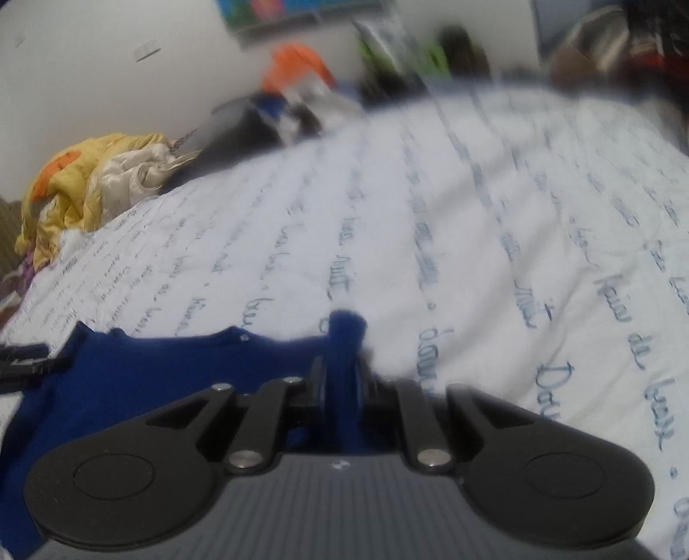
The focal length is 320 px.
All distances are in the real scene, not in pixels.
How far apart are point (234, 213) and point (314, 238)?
16.9 cm

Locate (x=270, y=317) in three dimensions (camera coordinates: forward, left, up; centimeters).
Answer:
(23.7, 5.6, -2.1)

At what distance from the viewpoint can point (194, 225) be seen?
0.417m

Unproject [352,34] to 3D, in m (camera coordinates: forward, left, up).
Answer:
(1.756, -0.064, 1.839)

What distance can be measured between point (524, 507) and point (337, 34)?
2509 mm

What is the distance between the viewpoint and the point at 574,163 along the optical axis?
0.276 m

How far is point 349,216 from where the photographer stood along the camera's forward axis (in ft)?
1.019

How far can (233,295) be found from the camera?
273 millimetres

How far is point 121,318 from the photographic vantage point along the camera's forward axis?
0.997 feet

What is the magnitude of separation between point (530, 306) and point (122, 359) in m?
0.328

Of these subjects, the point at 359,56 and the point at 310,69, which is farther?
the point at 359,56

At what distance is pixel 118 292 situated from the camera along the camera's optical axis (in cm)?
35.2

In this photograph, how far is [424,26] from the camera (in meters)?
1.823

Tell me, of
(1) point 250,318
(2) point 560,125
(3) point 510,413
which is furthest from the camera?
(2) point 560,125

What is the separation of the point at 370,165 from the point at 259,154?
1.039 ft

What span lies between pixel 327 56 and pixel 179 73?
1029 mm

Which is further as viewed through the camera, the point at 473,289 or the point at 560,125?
the point at 560,125

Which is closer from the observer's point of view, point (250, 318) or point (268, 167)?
point (250, 318)

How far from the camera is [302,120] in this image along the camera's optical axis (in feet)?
2.103

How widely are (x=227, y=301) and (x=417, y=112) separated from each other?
1.562 feet

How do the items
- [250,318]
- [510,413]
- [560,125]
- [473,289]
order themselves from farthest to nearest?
[560,125] > [250,318] > [473,289] > [510,413]

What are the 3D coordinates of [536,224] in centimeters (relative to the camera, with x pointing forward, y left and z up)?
(22.5, -15.8, 5.4)

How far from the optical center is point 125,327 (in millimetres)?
287
